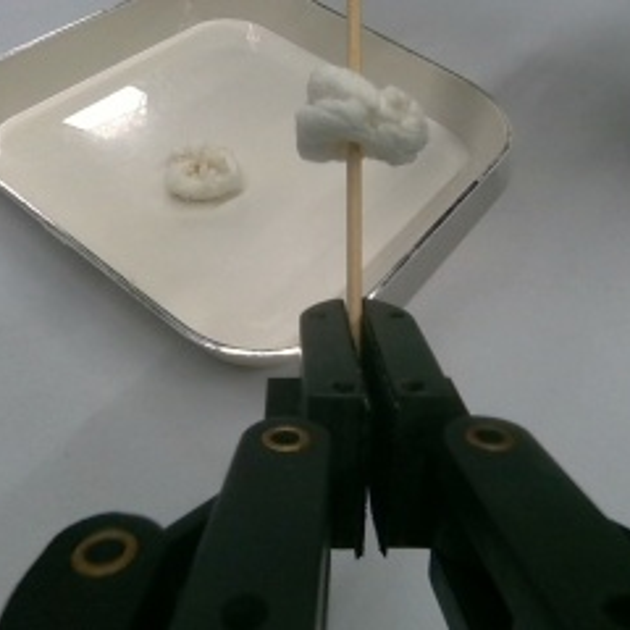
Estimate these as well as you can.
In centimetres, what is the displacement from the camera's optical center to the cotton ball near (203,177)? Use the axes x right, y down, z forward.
(-2.8, -4.4, 18.0)
